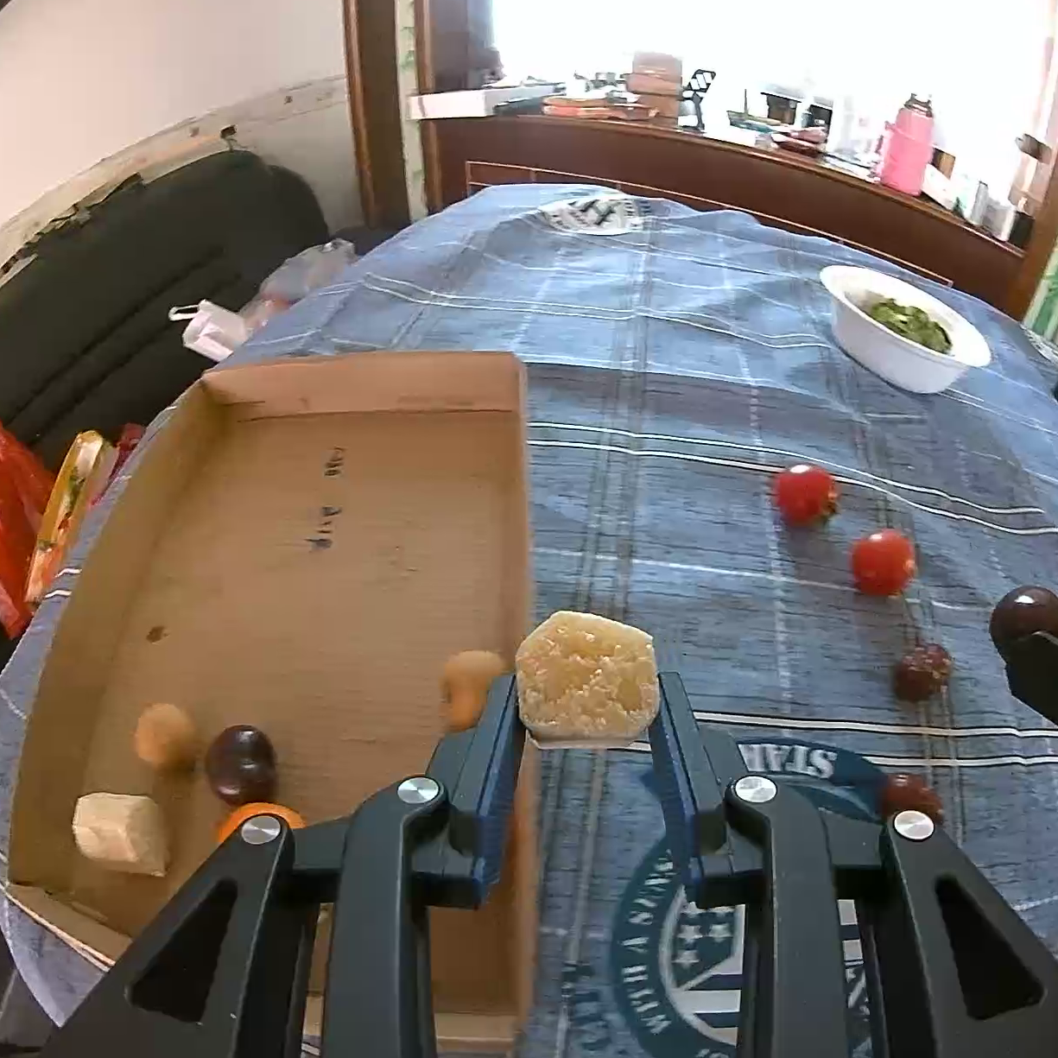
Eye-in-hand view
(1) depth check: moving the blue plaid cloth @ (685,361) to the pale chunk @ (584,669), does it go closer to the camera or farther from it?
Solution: closer
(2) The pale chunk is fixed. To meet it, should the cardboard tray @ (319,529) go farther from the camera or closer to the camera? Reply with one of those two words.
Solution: closer
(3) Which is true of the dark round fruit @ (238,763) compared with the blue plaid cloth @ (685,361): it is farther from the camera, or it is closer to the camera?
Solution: closer
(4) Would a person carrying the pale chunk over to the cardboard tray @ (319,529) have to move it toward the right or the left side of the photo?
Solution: left
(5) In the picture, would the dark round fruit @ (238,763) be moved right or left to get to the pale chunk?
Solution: right
